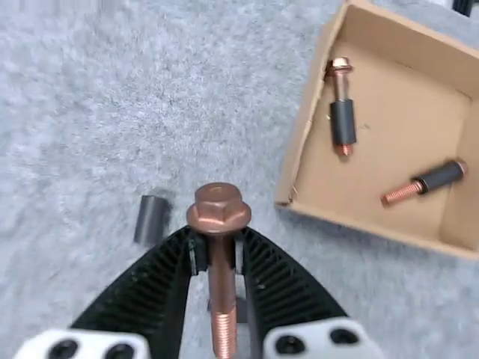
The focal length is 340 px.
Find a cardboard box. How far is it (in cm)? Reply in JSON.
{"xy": [299, 157], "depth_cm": 22.3}
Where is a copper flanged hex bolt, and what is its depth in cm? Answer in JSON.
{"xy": [218, 212], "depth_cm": 11.9}
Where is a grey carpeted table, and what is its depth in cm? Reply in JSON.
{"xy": [90, 112], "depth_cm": 23.5}
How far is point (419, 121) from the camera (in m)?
0.276
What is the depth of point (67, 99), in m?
0.233
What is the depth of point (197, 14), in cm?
25.3
